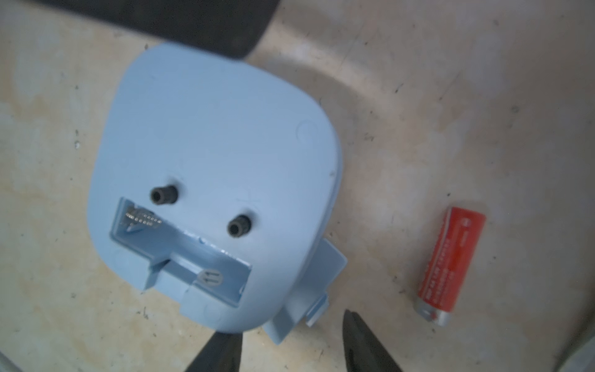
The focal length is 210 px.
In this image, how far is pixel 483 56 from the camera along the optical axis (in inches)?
3.42

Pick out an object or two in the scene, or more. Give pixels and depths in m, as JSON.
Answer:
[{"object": "battery", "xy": [451, 267], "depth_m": 0.085}, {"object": "alarm", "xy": [209, 144], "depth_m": 0.072}]

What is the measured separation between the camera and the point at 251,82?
0.068m

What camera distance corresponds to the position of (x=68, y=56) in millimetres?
120

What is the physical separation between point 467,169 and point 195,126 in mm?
113

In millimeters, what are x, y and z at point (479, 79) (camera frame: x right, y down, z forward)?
(78, -46, 88)

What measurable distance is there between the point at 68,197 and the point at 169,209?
108 millimetres

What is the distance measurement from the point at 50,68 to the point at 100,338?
0.514ft

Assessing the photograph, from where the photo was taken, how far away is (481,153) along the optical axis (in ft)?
0.295

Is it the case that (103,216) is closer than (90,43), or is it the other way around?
(103,216)

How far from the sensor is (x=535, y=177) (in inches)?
3.44

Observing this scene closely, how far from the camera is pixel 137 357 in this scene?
0.424ft

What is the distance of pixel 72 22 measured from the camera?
11.8 cm

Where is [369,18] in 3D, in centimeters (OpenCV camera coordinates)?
(3.4, -7.4, 9.3)

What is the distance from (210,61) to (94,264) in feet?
0.457

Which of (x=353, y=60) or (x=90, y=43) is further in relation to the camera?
(x=90, y=43)

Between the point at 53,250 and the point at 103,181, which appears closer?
the point at 103,181

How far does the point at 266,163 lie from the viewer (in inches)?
2.71
